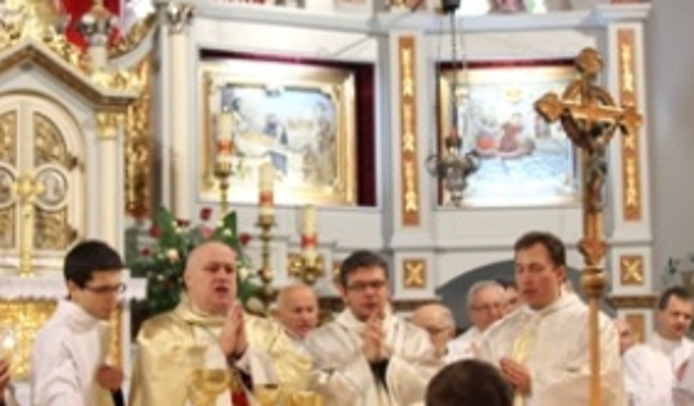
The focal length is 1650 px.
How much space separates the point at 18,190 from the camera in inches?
413

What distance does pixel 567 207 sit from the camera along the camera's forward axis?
12.4m

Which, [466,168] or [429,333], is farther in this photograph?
[466,168]

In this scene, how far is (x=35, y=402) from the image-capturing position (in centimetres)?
586

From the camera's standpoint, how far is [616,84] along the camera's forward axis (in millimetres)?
12310

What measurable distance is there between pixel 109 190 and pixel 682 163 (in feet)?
13.9

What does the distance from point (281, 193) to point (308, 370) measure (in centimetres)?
590

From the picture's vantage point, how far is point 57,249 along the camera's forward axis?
10.6 metres

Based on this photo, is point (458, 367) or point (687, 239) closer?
point (458, 367)

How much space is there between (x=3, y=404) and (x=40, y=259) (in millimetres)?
4460

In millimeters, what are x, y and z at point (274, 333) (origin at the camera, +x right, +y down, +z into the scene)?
(-280, 503, 6363)

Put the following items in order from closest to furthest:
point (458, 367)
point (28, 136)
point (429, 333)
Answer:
1. point (458, 367)
2. point (429, 333)
3. point (28, 136)

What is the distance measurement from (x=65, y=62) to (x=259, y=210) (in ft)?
5.84

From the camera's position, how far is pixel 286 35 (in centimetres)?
1247

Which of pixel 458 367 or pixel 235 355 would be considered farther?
pixel 235 355

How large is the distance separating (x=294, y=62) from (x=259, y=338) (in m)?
6.39

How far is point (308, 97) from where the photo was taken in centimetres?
1246

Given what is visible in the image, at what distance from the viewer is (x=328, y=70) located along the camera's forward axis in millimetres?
12555

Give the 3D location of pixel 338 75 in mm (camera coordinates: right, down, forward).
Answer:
(-67, -973, 12589)

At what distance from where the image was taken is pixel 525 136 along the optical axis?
497 inches

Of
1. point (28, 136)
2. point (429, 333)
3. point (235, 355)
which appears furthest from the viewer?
point (28, 136)

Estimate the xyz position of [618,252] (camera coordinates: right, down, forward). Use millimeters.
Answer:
(1980, 359, 12132)

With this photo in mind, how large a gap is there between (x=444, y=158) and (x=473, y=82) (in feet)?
2.85
